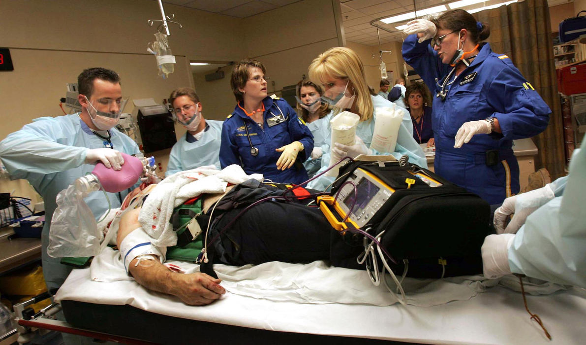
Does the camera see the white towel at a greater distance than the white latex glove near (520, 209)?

yes

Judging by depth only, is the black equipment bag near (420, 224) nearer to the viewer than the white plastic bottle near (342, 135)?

yes

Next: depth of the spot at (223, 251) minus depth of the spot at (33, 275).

approx. -2.5 feet

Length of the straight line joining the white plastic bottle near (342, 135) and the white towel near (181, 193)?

approx. 2.4 feet

